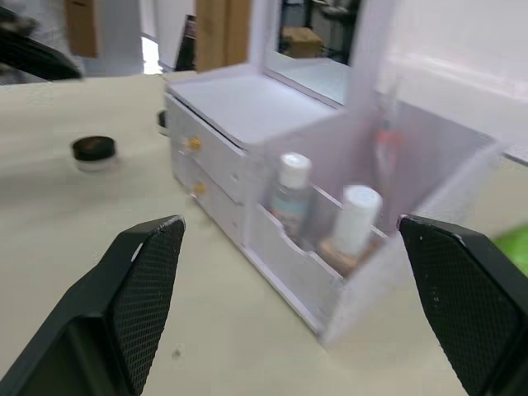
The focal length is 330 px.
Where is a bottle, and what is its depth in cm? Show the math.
Location: (343, 249)
Endpoints: (335, 270), (372, 189)
Size in the image = sqrt((372 - 335)**2 + (270 - 189)**2) = 89 px
True size ~ 6.4 cm
Depth = focal length * true size / size in the image = 330 * 6.4 / 89 = 23.7 cm
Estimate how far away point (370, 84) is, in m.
0.302
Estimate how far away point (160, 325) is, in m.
0.078
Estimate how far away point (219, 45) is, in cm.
66.5
